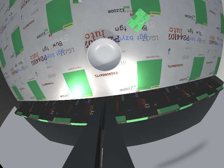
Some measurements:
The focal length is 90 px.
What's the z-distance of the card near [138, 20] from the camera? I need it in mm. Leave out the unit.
258
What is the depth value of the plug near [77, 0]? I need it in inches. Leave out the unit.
8.0
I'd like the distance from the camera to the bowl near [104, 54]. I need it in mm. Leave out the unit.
333
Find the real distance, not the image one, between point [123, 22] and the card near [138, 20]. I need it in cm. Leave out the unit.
5.6
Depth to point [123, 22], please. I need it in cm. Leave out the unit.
26.7
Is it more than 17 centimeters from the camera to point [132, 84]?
Yes.
